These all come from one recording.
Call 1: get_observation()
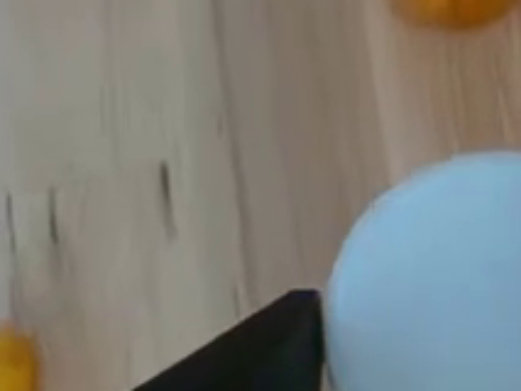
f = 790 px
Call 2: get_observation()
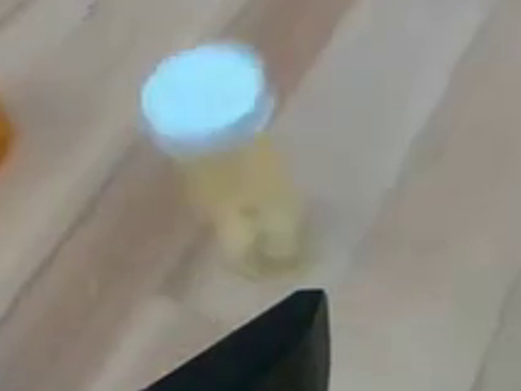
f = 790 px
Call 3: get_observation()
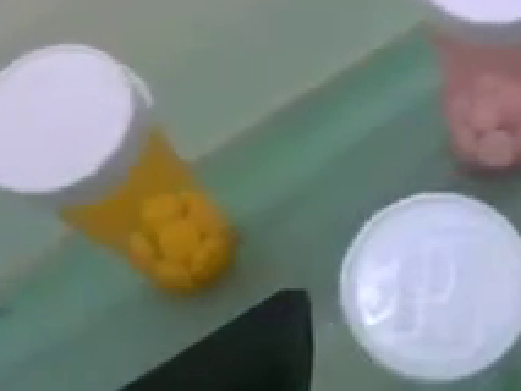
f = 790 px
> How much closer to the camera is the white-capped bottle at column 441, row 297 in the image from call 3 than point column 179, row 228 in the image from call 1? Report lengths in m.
0.075 m.
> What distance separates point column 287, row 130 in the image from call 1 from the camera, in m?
0.181 m.
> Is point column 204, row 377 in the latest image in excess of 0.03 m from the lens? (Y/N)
Y.
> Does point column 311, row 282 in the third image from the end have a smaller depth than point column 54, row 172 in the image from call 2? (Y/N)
Y.
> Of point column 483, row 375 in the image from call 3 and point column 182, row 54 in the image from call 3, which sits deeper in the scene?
Point column 182, row 54 in the image from call 3.
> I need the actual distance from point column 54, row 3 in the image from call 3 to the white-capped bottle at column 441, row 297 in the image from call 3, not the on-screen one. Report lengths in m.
0.163 m.
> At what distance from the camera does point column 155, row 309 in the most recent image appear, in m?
0.188 m.
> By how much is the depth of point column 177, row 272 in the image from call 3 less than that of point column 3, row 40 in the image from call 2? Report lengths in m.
0.122 m.
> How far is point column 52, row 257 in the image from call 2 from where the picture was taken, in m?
0.239 m.
